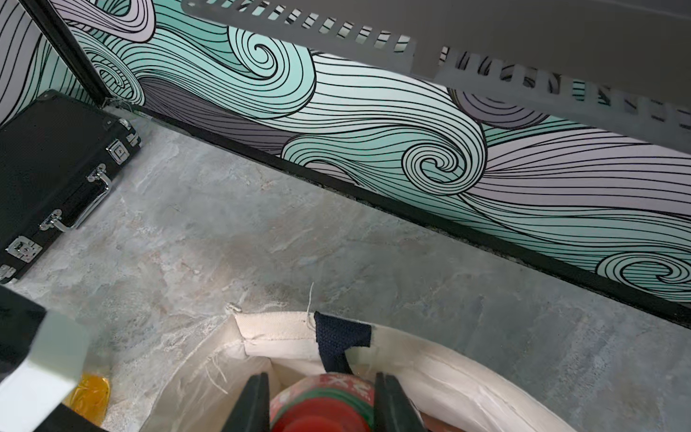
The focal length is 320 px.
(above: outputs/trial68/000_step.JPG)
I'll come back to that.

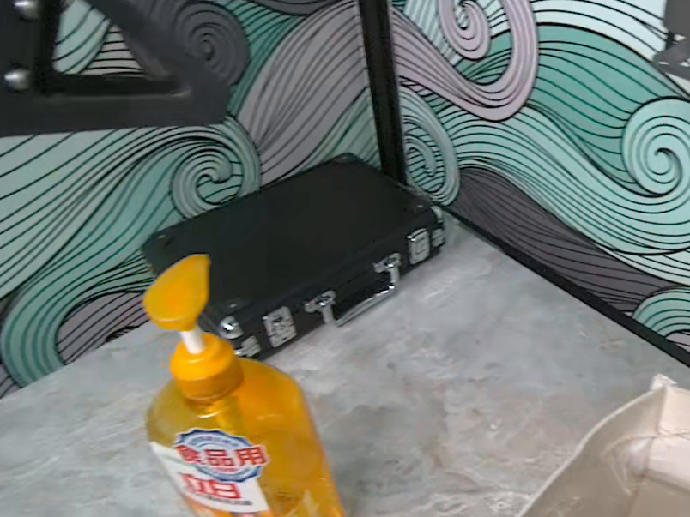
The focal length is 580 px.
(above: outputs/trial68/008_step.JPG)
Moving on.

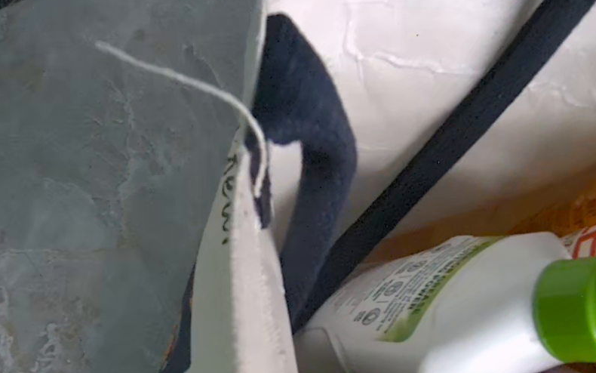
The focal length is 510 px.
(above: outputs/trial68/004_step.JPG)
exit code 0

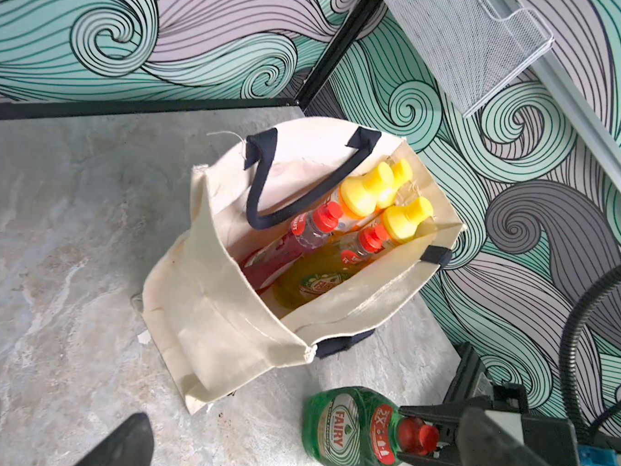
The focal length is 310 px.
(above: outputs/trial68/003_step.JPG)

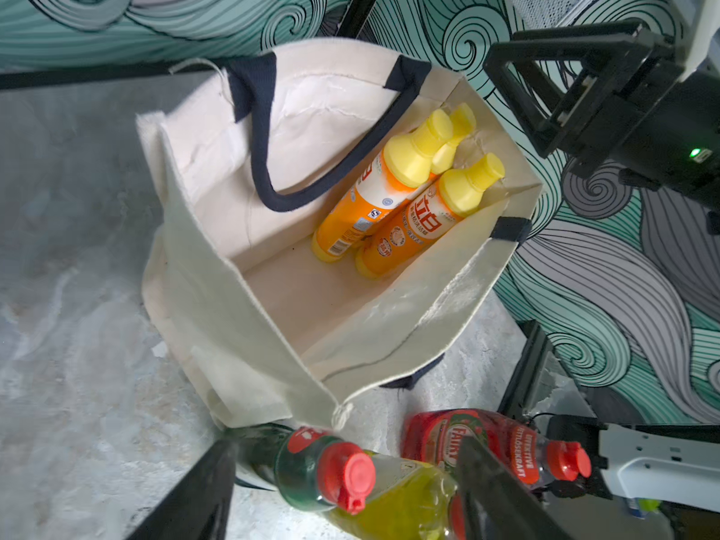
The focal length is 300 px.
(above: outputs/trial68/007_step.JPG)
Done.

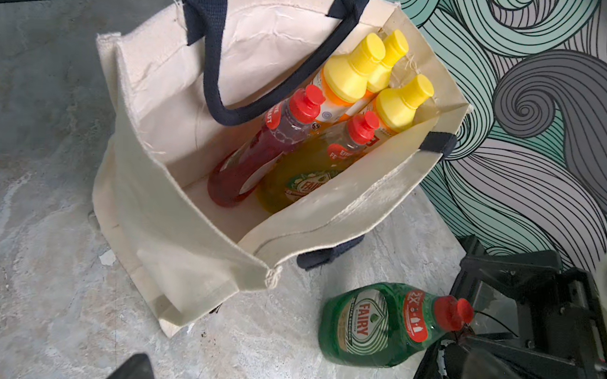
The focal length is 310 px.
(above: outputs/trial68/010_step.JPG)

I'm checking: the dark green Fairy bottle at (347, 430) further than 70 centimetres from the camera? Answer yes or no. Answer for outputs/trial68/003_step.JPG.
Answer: no
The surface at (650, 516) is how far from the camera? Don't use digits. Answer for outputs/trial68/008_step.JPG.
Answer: thirty centimetres
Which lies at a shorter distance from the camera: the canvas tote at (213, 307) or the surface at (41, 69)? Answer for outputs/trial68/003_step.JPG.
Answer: the canvas tote at (213, 307)
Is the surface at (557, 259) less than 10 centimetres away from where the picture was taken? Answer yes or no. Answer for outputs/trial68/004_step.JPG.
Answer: no
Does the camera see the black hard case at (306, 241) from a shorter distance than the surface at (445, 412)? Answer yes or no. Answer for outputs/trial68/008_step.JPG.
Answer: no
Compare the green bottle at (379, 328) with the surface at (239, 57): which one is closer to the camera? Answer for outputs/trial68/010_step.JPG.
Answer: the surface at (239, 57)
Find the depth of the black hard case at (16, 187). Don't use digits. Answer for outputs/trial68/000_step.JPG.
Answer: forty-six centimetres
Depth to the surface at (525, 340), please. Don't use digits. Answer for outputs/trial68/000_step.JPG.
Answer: forty-eight centimetres
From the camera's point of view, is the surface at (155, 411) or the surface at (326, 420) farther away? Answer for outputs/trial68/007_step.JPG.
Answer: the surface at (155, 411)
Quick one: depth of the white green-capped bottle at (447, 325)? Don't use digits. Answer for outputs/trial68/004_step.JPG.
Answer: eighteen centimetres
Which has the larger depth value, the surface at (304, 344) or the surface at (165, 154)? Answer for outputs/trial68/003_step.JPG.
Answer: the surface at (165, 154)
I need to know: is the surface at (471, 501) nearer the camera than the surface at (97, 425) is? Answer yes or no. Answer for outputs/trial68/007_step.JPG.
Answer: yes
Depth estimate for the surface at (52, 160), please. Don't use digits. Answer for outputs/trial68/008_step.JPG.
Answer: seventy-three centimetres
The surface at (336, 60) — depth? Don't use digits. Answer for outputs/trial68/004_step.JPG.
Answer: eighteen centimetres
